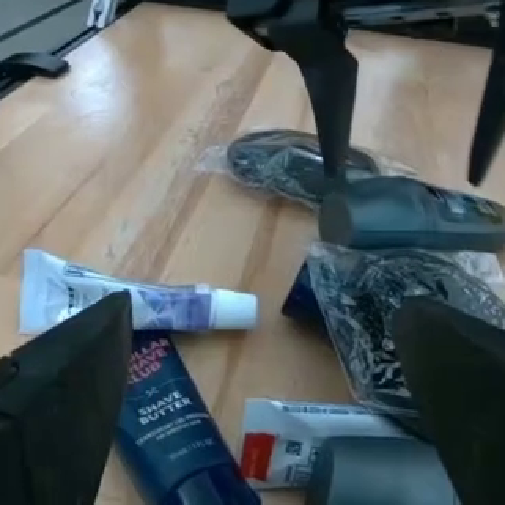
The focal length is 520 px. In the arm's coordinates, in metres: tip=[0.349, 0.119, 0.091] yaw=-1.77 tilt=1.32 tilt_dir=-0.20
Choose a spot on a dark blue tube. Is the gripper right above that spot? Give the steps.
Dark blue tube: at (170, 427)
Spot straight below the gripper: (240, 484)
Error right in the picture ≈ -0.021 m
Error up in the picture ≈ 0.015 m
Picture right, in the arm's axes = (cos(yaw), sin(yaw)) = (cos(-1.77), sin(-1.77)) = (-0.198, -0.980)
Picture up, in the arm's axes = (-sin(yaw), cos(yaw)) = (0.980, -0.198)
Move = error right × picture right + error up × picture up = -0.021 × (-0.198, -0.980) + 0.015 × (0.980, -0.198) = (0.019, 0.018) m
Goal = tip + move = (0.349, 0.119) + (0.019, 0.018) = (0.368, 0.137) m
Length of the move = √(0.019² + 0.018²) = 0.026 m
Lined up (within 0.02 m)? 0.026 ≥ 0.02, so no
